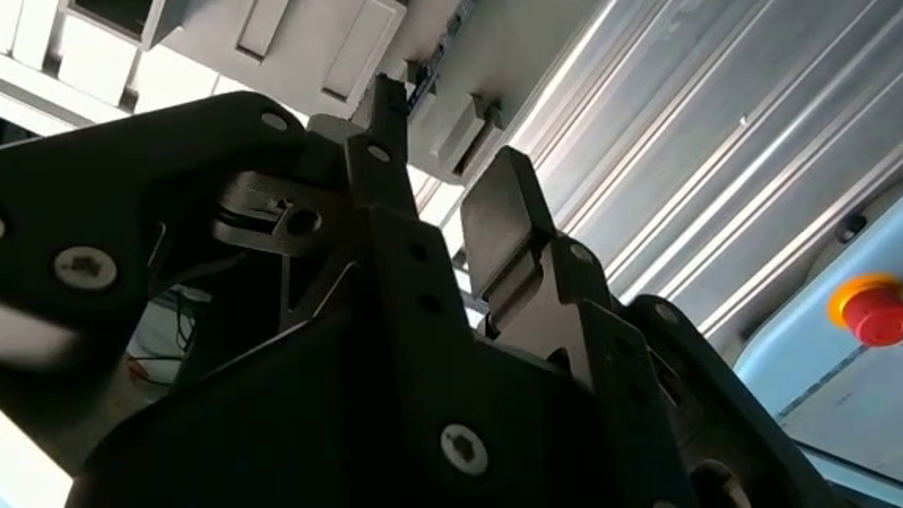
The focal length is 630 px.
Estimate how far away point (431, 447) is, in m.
0.065
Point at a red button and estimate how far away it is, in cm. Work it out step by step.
Pixel: (876, 313)
Edges: (865, 275), (865, 344)
Size in the image = 344 − 275 = 69 px
True size ≈ 3.4 cm
Depth = focal length × true size / size in the image = 630 × 3.4 / 69 = 31.0 cm
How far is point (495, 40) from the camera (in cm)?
28.7
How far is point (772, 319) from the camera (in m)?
0.338
